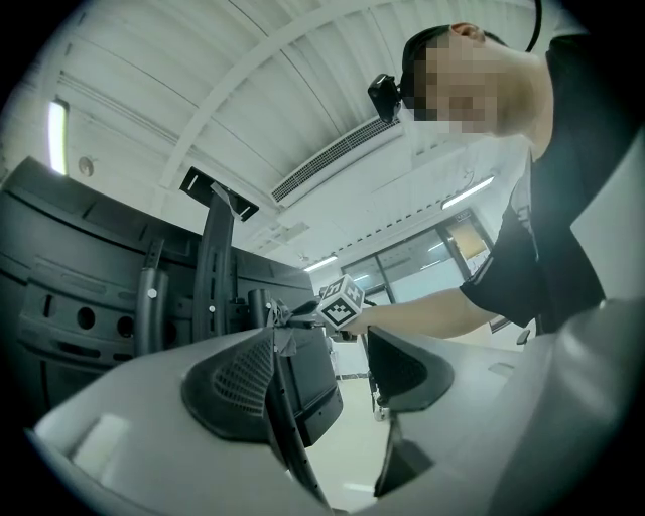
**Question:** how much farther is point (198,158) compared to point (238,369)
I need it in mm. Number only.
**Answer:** 1024

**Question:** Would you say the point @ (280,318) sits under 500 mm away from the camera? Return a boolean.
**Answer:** True

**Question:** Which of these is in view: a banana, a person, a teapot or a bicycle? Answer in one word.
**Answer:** Person

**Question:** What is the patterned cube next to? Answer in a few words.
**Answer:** The person's hand

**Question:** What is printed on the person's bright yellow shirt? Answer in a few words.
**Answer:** The shirt is dark, not yellow.

